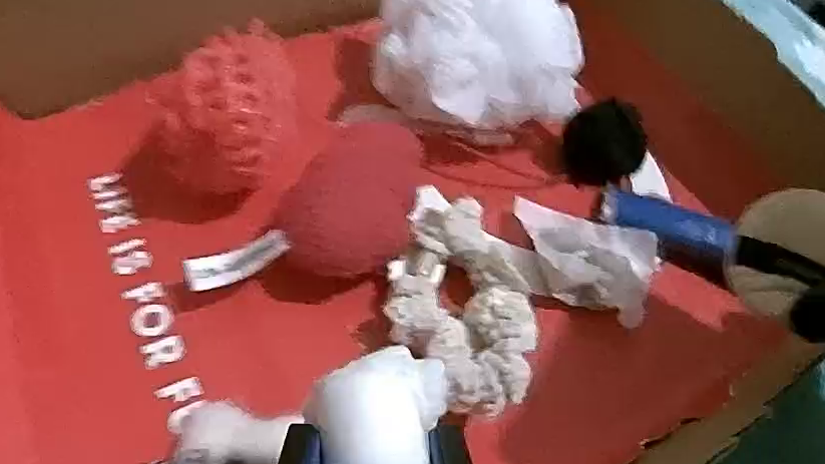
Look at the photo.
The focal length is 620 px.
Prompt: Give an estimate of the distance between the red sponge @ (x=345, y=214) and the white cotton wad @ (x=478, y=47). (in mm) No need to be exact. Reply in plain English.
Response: The real-world distance between the red sponge @ (x=345, y=214) and the white cotton wad @ (x=478, y=47) is approximately 93 mm.

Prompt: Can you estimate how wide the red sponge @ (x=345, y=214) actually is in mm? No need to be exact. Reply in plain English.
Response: The breadth of the red sponge @ (x=345, y=214) is about 40 mm.

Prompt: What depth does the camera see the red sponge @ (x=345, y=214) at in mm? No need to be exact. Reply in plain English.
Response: The distance between the lens and the red sponge @ (x=345, y=214) is 199 mm.

